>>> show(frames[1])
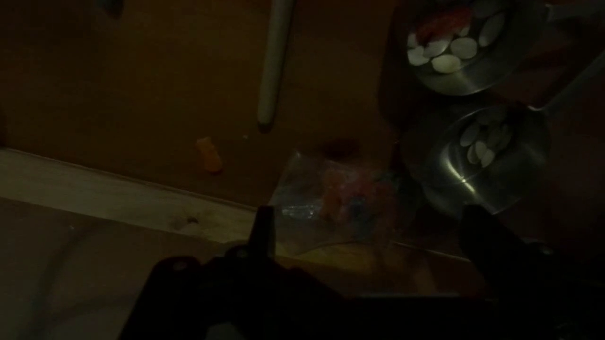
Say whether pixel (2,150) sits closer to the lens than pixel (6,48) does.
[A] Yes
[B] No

B

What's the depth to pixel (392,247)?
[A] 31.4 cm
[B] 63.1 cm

A

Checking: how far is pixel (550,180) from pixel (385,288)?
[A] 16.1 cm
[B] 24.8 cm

A

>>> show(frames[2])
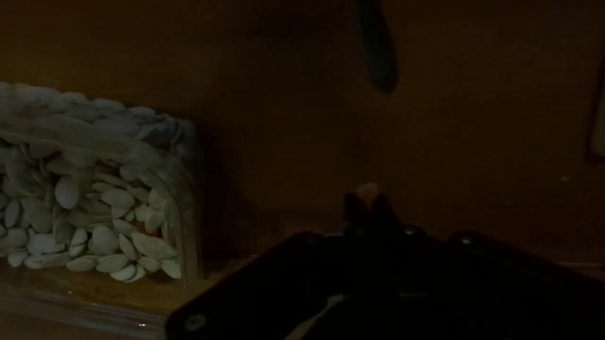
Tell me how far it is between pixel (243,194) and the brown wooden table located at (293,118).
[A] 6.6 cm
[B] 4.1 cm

A

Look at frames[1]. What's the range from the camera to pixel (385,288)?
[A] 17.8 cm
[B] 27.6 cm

B

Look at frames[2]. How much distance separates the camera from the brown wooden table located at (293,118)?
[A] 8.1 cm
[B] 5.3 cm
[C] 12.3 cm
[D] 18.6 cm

D

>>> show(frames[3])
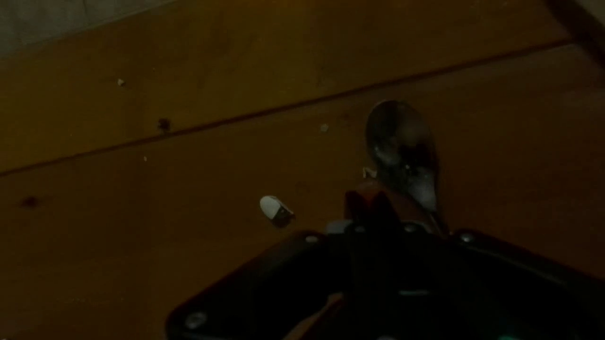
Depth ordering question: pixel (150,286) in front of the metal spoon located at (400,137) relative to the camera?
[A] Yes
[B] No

B

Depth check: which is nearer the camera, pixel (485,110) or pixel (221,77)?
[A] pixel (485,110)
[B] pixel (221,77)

A

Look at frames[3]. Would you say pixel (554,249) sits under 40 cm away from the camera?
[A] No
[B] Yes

B

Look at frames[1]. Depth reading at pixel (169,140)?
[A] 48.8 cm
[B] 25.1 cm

B

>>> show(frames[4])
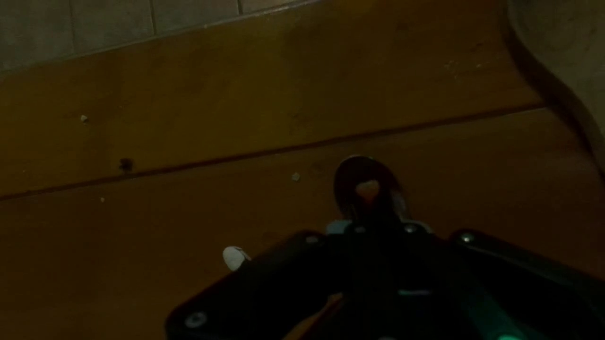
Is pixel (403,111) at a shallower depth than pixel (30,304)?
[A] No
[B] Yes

B

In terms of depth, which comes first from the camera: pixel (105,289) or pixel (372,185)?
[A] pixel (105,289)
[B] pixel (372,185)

B

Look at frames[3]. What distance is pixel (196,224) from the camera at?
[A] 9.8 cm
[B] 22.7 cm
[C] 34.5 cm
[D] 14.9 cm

B

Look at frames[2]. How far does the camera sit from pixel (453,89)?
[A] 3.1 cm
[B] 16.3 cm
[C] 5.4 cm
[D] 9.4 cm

B

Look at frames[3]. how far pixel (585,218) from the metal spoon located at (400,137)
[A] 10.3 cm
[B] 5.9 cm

A

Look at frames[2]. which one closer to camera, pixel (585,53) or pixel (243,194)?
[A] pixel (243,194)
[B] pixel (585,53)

B

